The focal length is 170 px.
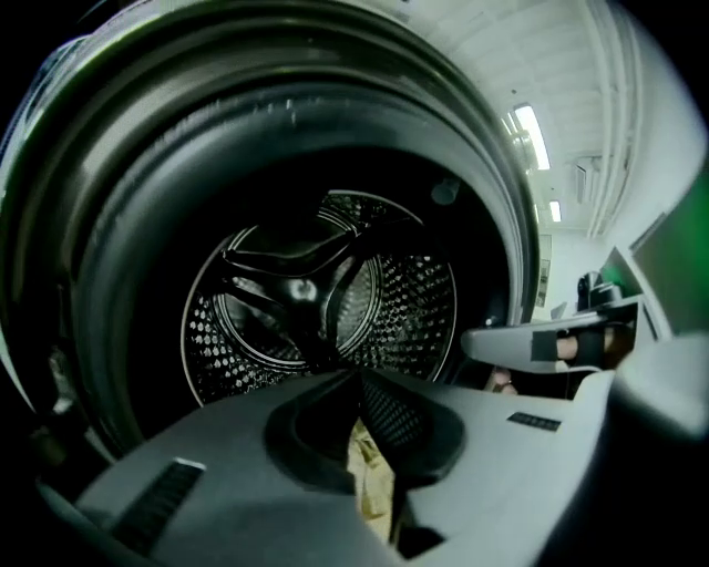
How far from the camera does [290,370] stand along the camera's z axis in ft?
1.478

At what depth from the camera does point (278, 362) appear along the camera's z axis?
44.5 cm

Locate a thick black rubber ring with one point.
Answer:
[133,233]

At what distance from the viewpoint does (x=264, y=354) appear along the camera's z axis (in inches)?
17.01

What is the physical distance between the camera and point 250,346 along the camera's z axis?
416 mm
